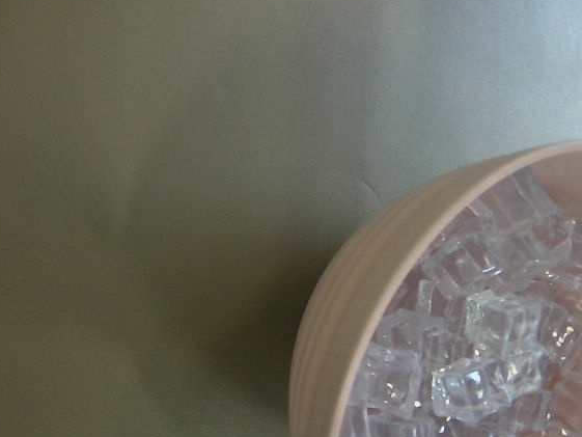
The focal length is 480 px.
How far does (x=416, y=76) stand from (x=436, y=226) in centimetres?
14.6

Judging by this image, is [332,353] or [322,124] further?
[322,124]

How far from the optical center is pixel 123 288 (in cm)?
19.7

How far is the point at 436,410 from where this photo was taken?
0.205 metres

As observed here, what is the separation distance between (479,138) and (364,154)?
0.273 ft

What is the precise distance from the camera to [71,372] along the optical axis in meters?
0.190

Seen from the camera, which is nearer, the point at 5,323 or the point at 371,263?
the point at 371,263

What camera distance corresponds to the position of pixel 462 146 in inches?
10.97

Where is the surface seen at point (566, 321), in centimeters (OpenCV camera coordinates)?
(13.4, 5.0, 23.5)

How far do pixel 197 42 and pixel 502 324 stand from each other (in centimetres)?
18.3

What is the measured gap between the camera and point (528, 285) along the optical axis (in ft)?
0.737

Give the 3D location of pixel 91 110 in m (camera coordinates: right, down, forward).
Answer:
(-0.077, -0.042, 0.185)

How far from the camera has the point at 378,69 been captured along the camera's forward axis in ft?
0.809

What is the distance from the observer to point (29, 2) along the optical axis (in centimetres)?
17.2

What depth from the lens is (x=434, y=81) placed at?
0.868 ft

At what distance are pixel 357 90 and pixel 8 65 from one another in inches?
5.98

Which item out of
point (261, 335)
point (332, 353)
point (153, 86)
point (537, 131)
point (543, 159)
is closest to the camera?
point (332, 353)

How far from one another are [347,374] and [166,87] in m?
0.134

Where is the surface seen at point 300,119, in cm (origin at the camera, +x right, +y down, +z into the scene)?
(0.4, -4.7, 22.8)

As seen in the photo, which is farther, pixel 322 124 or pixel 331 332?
pixel 322 124

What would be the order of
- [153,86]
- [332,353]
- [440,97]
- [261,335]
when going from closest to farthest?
[332,353] < [153,86] < [261,335] < [440,97]

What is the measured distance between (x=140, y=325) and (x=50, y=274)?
4.1 cm

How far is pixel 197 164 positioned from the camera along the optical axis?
8.14 inches
